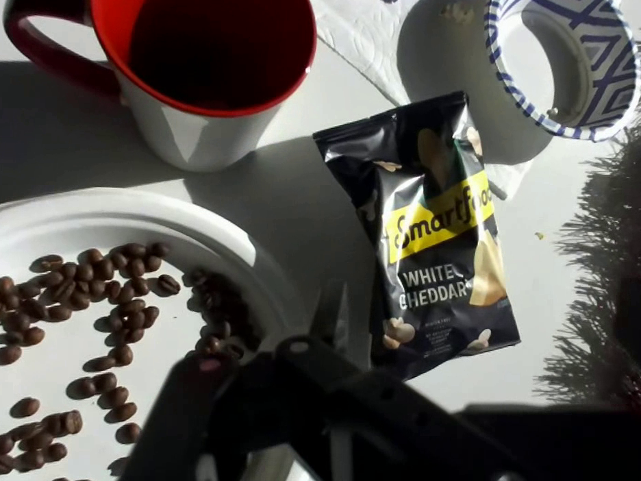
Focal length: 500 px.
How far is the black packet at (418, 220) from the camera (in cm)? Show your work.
Real size ~ 15.3 cm
Edges: (389, 110), (454, 357)
Size in pixels = sqrt((454 - 389)**2 + (357 - 110)**2) = 255 px
Depth = focal length * real size / size in pixels = 500 * 15.3 / 255 = 30.0 cm
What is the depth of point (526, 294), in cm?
37.7
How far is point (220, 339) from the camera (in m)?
0.28
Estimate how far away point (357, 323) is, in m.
0.32
